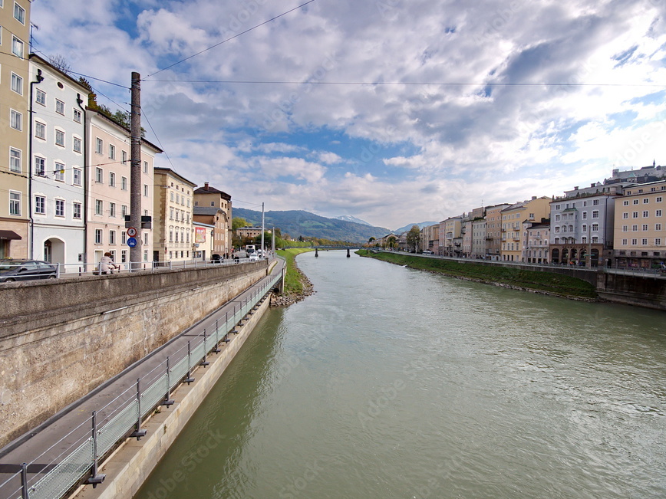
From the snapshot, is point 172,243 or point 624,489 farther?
point 172,243

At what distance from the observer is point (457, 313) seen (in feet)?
91.3

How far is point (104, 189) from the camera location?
74.4 feet

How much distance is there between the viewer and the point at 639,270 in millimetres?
33785

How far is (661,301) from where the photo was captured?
29.6m

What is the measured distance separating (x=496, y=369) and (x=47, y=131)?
26.2m

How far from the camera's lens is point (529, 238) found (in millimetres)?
61885

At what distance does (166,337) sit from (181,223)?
24.9 meters

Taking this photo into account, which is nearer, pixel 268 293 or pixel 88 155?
pixel 88 155

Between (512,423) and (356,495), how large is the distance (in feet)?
20.3

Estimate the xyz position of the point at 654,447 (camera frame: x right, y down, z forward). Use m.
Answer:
(9.87, 6.07, 9.71)

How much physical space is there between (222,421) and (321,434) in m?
3.28

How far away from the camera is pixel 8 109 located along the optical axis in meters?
15.5

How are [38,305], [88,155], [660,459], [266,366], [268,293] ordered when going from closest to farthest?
[38,305] < [660,459] < [266,366] < [88,155] < [268,293]

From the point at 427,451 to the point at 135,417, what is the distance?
7.69 metres

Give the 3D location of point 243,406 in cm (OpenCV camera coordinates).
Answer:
(-318, 562, 1172)

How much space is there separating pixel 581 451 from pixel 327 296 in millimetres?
27317

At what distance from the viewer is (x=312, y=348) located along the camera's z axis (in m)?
17.9

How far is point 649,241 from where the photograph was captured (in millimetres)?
40168

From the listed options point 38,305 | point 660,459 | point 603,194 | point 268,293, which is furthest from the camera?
point 603,194

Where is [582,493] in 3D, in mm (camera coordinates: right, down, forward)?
(6230, 6082, 7953)

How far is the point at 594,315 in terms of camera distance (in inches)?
1096

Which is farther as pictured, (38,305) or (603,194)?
(603,194)
